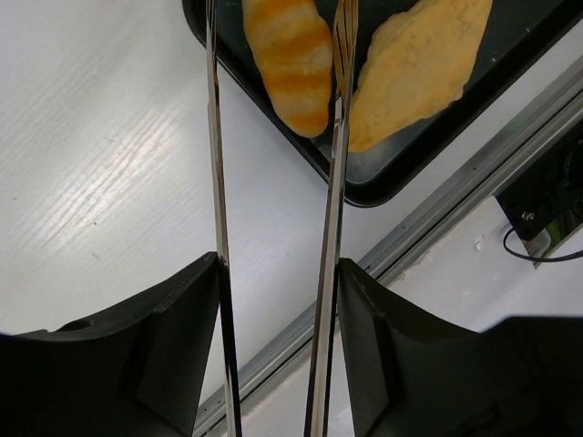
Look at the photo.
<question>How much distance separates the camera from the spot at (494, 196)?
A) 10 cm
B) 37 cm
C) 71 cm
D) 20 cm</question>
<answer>B</answer>
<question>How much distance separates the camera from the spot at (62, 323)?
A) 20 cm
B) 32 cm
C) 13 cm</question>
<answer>B</answer>
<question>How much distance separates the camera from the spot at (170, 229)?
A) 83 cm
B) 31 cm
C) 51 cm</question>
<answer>B</answer>
